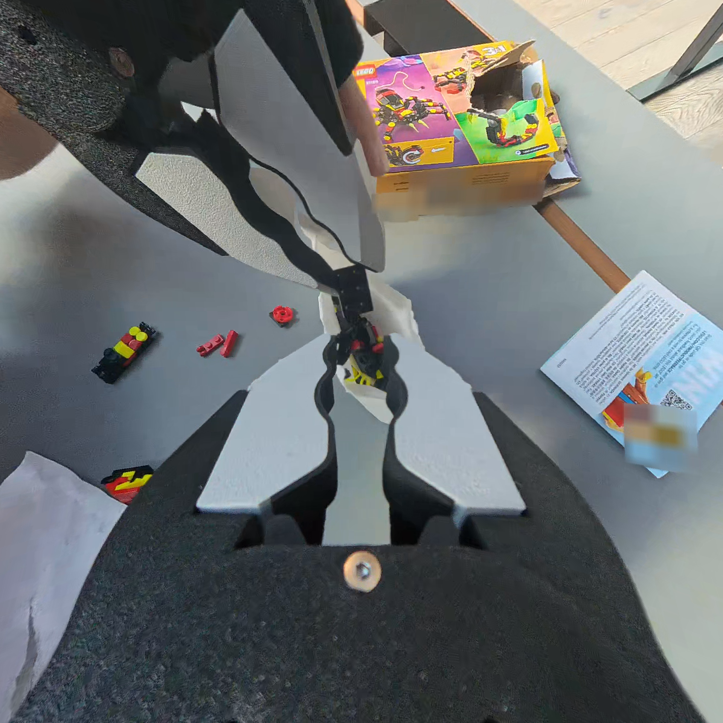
<question>The black plate near (354, 293) and the point at (18, 507): which is further from the camera?</question>
<answer>the point at (18, 507)</answer>
<question>Is the point at (128, 231) located more distant from the camera compared to the point at (345, 633)?</question>
<answer>yep</answer>
<question>How far is the point at (488, 492) from me, looking through this camera?</question>
<answer>6.6 cm</answer>
<question>What's the distance from my viewpoint to the point at (20, 202)?</question>
<answer>30.4 cm</answer>
<question>For this image, determine the depth of the point at (207, 488).</question>
<answer>6.5 cm</answer>
<question>distance camera the point at (360, 118)</question>
<answer>11.9 cm</answer>
<question>Using depth, how far is the black plate near (354, 293) from the point at (20, 202)?</question>
<answer>39.4 cm</answer>
